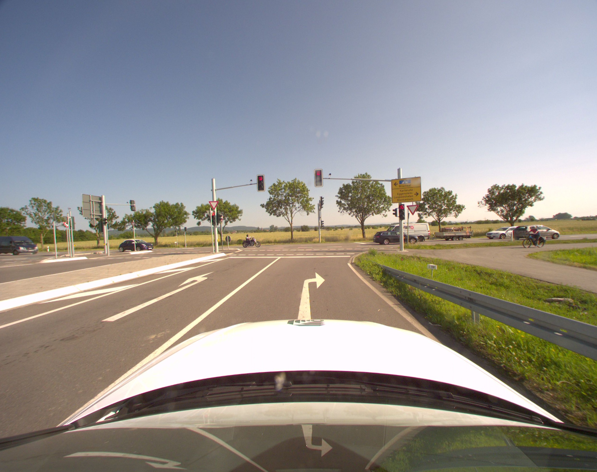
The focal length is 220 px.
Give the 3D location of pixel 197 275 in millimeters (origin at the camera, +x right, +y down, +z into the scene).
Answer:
(-3815, 1469, 8103)

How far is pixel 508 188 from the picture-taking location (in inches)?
1635

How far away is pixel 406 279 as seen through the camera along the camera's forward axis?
6.05 m

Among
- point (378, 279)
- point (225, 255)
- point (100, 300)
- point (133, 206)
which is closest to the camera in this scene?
point (100, 300)

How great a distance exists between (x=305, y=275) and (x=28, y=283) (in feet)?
27.1

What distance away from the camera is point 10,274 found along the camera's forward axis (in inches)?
374

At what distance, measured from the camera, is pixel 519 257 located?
13001 mm

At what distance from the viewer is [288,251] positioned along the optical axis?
60.0 ft

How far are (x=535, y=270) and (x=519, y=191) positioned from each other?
4260 cm

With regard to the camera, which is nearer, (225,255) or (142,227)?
(225,255)

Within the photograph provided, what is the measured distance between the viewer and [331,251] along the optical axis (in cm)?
1712

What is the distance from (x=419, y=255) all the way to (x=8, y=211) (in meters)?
87.6

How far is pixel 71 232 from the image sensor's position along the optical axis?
19507 mm

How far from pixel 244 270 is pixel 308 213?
3675 cm

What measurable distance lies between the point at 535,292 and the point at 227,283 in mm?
9487

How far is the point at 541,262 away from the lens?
36.2ft

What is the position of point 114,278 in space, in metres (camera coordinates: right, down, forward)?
(-6.24, 1.42, 7.40)

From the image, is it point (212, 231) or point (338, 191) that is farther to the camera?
point (338, 191)

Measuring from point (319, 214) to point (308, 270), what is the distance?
26.8m

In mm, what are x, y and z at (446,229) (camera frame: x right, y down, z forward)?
(17965, -598, 27842)

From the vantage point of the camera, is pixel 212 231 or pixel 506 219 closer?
pixel 212 231

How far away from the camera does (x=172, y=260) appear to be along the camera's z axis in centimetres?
1210

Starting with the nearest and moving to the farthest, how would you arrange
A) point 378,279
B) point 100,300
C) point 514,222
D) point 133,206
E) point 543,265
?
point 100,300
point 378,279
point 543,265
point 133,206
point 514,222
